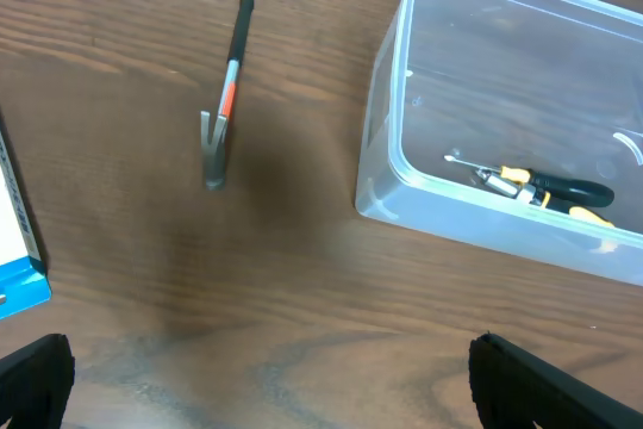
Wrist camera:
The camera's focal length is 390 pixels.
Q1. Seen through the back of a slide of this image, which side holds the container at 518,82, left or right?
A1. left

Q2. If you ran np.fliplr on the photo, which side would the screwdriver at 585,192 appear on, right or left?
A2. left

